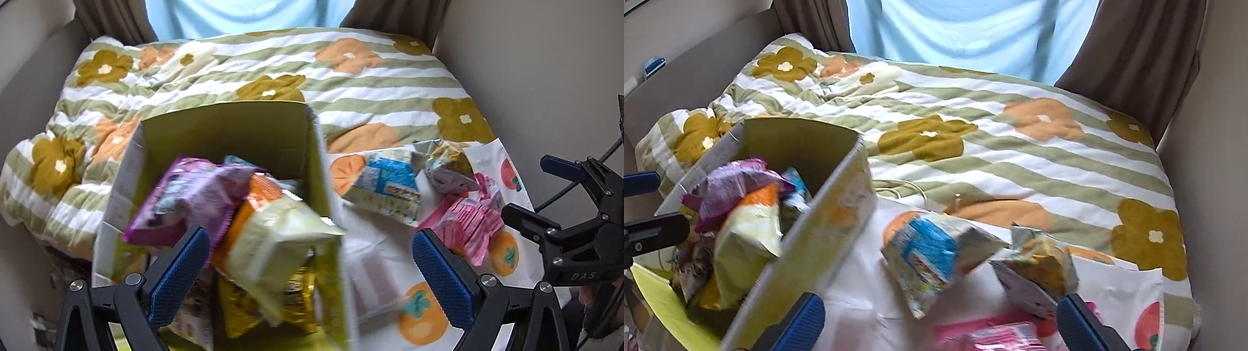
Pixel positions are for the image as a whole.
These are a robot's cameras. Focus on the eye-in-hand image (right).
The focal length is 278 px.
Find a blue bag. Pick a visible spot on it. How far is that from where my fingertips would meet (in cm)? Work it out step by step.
Where the fingertips would meet: pixel (939, 293), depth ≈ 12.9 cm
Blue bag: pixel (933, 258), depth ≈ 31.6 cm
Forward = object depth − fingertip depth = 31.6 − 12.9 = 18.7 cm
Right of the fingertips ≈ -0.6 cm
Down from the fingertips ≈ 1.1 cm
Distance = √(forward² + right² + down²) = √(18.7² + (-0.6)² + 1.1²) = 18.7 cm
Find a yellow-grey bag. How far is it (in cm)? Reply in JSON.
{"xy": [1041, 267], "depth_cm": 30.2}
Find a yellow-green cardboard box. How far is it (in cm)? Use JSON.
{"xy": [811, 253], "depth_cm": 29.3}
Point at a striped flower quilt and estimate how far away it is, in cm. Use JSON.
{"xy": [982, 136], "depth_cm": 91.5}
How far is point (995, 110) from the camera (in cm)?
102.1
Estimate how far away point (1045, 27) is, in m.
1.176
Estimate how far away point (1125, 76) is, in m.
1.028
